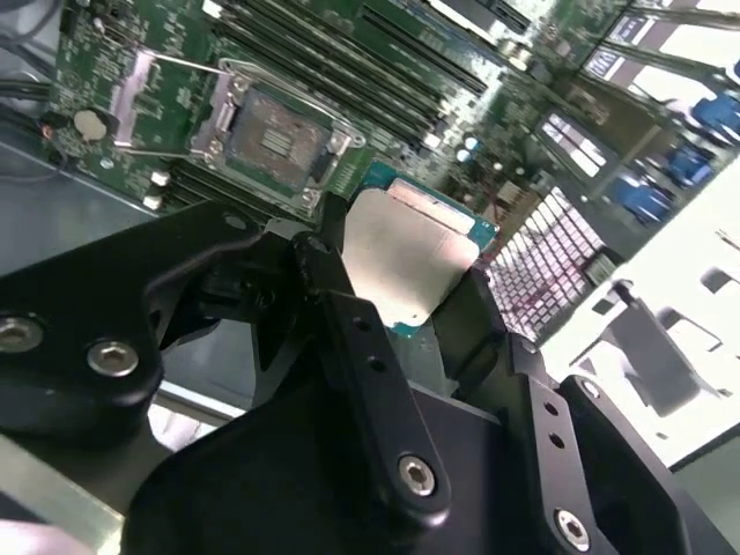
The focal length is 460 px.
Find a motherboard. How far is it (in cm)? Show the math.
Position in the image: (258, 106)
Endpoints: (47, 111), (545, 111)
Size in the image = 545 - 47 = 498 px
Real size ≈ 32.9 cm
Distance = focal length × real size / size in the image = 460 × 32.9 / 498 = 30.4 cm
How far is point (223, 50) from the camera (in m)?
0.280
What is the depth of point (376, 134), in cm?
30.7
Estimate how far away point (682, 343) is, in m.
0.404
